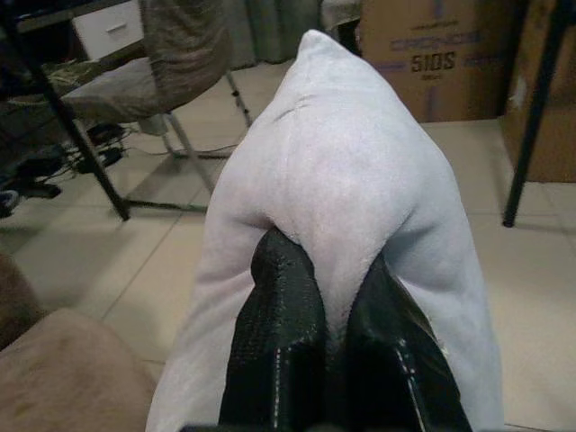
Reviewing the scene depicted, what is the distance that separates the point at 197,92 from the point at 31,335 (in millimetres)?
835

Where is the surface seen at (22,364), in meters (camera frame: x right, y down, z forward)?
(-0.280, 0.157, 0.384)

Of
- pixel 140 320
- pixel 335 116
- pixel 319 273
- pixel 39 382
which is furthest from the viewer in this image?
pixel 140 320

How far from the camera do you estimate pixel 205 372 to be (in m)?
0.113

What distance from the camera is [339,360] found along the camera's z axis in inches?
2.57

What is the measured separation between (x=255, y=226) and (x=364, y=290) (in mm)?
48

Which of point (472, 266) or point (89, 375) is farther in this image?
point (89, 375)

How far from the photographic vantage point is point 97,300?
100.7 centimetres

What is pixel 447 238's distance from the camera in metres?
0.102

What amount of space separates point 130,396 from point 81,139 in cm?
97.0

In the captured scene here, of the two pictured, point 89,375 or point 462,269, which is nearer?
point 462,269

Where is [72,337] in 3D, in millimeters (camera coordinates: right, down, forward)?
(-259, 146, 435)

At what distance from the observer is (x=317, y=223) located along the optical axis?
7.4cm

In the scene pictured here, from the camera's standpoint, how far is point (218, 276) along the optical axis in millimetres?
123

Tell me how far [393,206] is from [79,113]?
4.218ft

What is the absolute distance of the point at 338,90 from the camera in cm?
11.9

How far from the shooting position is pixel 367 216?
0.228ft

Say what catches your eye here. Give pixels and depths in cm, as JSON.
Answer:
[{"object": "pillow", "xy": [351, 181], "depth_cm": 7.5}]
